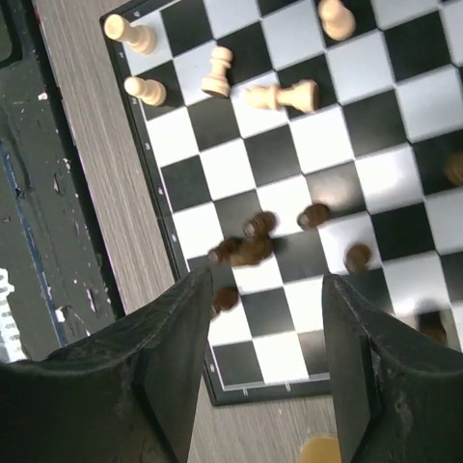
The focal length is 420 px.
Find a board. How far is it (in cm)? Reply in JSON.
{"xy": [458, 76], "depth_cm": 21.9}
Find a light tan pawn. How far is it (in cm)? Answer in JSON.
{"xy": [143, 89], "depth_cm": 25.5}
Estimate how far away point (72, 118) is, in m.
0.318
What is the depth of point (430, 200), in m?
0.233
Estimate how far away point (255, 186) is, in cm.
26.3
